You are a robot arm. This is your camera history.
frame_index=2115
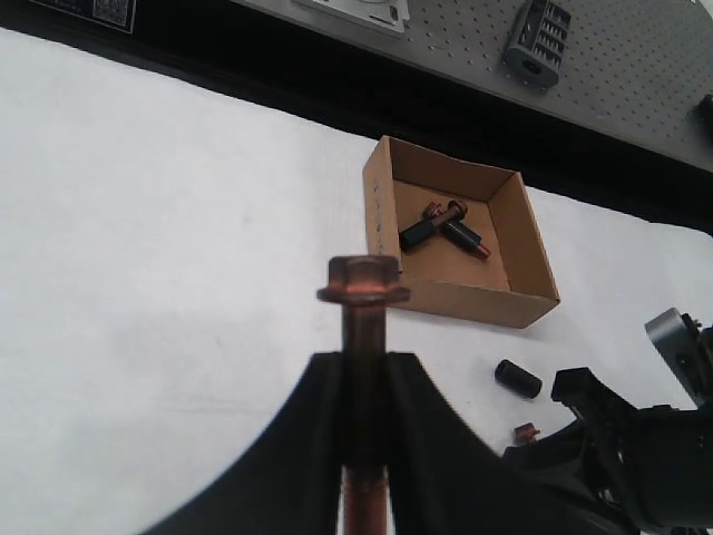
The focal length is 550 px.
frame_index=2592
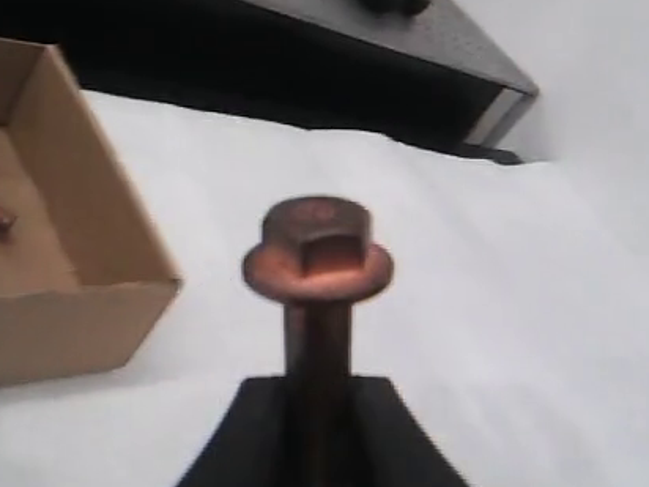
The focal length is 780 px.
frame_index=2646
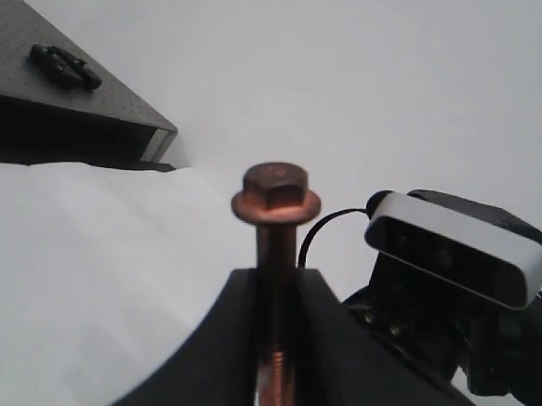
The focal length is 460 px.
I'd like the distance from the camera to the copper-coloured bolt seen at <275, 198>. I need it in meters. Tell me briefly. The camera is 0.095 m from the copper-coloured bolt seen at <275, 198>.
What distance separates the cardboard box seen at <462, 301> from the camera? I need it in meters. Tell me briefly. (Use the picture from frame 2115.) Somewhere near 0.438 m.
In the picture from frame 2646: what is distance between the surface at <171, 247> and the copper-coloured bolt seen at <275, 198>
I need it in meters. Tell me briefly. ~0.511 m
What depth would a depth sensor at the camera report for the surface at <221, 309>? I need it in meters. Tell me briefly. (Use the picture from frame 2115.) Roughly 0.383 m from the viewpoint.
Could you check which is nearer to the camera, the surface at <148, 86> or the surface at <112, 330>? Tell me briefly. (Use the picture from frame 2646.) That would be the surface at <112, 330>.
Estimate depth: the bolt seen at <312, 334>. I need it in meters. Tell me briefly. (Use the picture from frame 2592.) About 0.097 m.
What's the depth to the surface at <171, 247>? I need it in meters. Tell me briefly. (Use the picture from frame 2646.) Somewhere near 0.587 m.
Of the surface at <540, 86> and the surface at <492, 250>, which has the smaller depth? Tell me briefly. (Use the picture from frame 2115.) The surface at <492, 250> is closer.
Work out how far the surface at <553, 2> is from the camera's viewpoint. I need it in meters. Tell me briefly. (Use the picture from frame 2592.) 0.835 m, roughly.
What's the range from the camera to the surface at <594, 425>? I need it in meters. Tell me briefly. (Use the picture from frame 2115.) Roughly 0.285 m.
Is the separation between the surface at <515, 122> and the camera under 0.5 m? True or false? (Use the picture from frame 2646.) false
